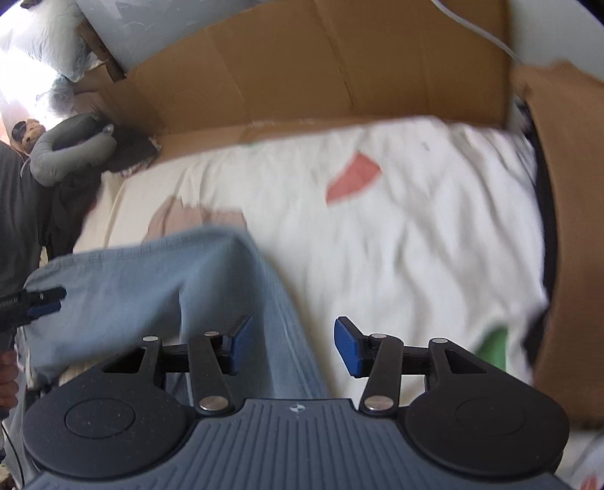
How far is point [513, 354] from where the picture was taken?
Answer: approximately 159 mm
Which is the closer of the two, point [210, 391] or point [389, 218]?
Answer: point [210, 391]
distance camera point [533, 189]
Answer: approximately 206 mm
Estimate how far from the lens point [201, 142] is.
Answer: approximately 531 mm
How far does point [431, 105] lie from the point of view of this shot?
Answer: approximately 310 mm
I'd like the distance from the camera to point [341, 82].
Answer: approximately 345 mm
